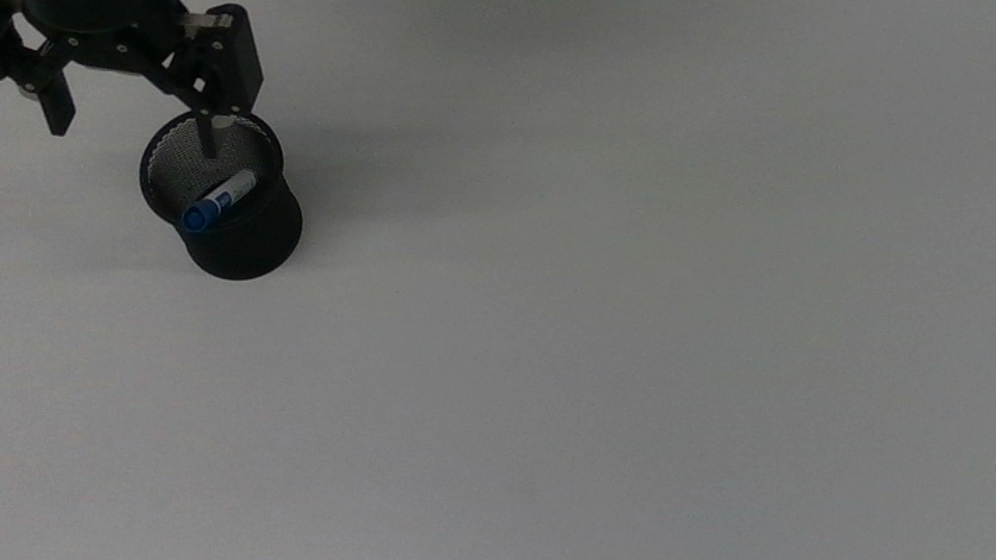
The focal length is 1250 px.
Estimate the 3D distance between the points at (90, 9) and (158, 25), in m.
0.044
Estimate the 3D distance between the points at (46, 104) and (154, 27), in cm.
10.5
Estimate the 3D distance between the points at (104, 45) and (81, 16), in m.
0.053
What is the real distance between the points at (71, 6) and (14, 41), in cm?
11.3
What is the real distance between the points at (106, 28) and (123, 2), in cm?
1.7
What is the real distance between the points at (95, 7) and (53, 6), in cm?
2.0
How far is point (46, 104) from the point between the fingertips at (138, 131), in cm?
5.2
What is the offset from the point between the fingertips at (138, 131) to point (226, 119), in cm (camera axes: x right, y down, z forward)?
5.7, -0.6, -1.8
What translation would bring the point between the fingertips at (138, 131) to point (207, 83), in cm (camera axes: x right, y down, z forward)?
5.0, -2.6, -3.1
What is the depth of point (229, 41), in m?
0.646
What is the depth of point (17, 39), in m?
0.688
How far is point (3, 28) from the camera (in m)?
0.665
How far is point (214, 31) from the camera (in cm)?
64.3
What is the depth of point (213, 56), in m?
0.651
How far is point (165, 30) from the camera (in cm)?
64.2
